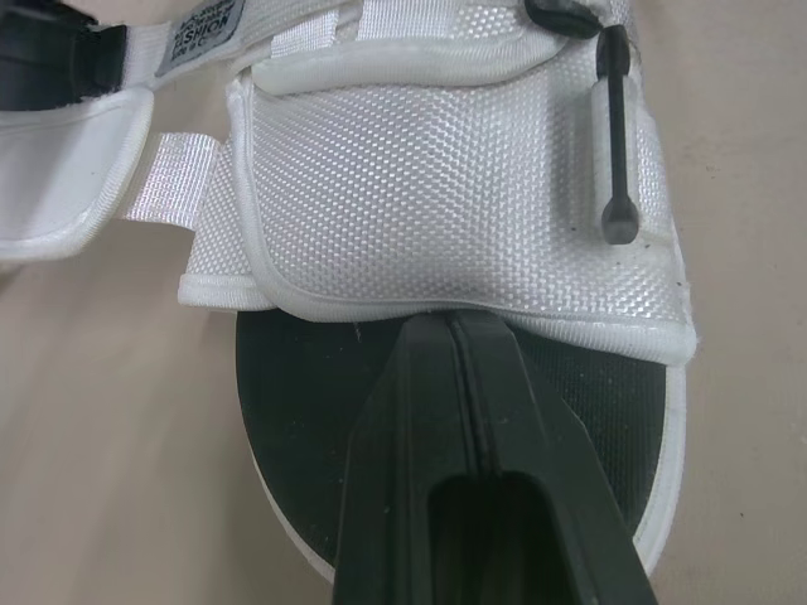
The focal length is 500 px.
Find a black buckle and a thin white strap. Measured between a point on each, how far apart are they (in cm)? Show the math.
Black buckle: at (59, 59), depth ≈ 12.9 cm
Thin white strap: at (169, 185), depth ≈ 12.3 cm
Gap across the image ≈ 4.8 cm
Depth gap = 12.9 − 12.3 = 0.6 cm
Straight-line distance = √(gap across the image² + depth gap²) = √(4.8² + 0.6²) = 4.8 cm
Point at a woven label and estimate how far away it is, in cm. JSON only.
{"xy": [211, 24], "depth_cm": 11.1}
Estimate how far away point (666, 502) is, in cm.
8.3
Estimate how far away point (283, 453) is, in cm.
10.5
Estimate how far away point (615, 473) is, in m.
0.09
